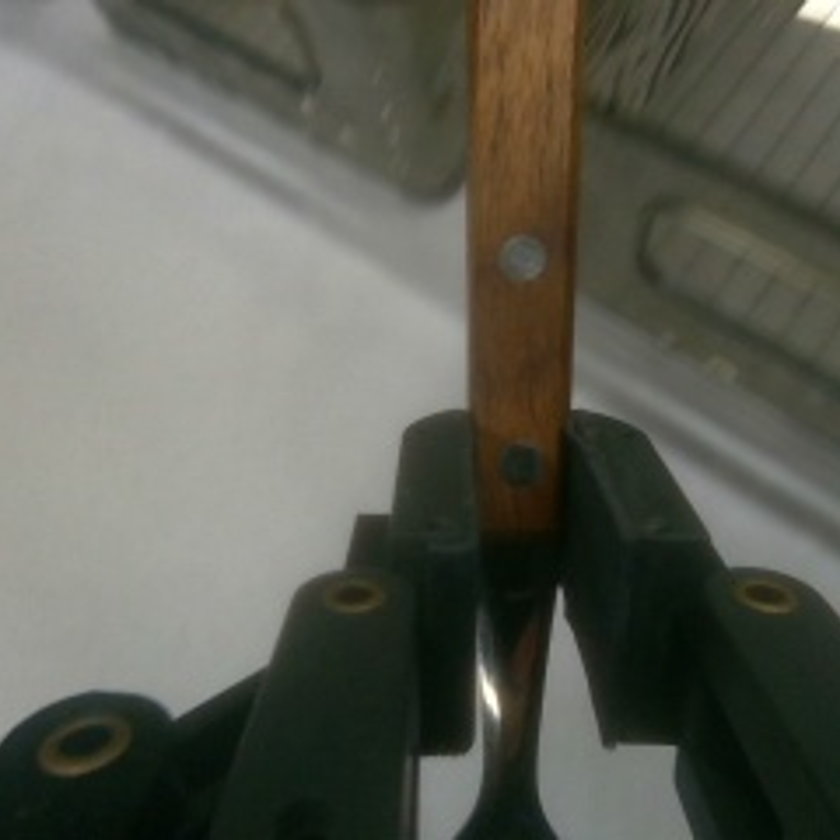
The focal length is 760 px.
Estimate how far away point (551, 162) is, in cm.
8.1
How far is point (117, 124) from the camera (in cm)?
25.5
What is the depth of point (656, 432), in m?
0.200
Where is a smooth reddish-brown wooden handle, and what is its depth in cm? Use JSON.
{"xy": [519, 99], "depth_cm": 8.1}
